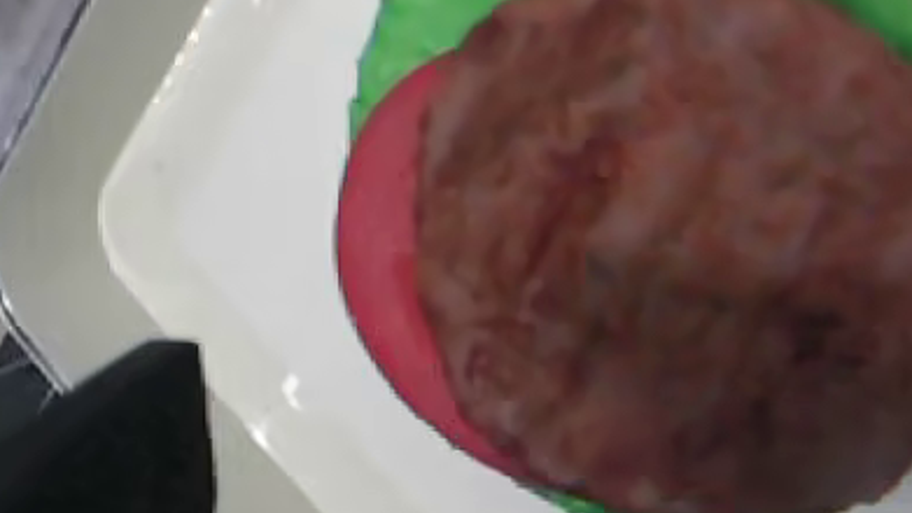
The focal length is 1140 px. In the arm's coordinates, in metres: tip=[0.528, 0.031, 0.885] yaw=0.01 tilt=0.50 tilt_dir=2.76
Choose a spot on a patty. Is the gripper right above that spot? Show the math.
Patty: pixel (705, 229)
Where the gripper would land: (822, 229)
Error right in the image ≈ 0.002 m
Error up in the image ≈ 0.014 m
Image right, in the arm's axes = (cos(yaw), sin(yaw)) = (cos(0.01), sin(0.01)) = (1.000, 0.010)
Image up, in the arm's axes = (-sin(yaw), cos(yaw)) = (-0.010, 1.000)
Move = error right * image right + error up * image up = 0.002 * (1.000, 0.010) + 0.014 * (-0.010, 1.000) = (0.002, 0.014) m
Goal = tip + move = (0.528, 0.031) + (0.002, 0.014) = (0.530, 0.045) m
Length of the move = sqrt(0.002^2 + 0.014^2) = 0.014 m
Lined up (within 0.02 m)? 0.014 < 0.02, so yes
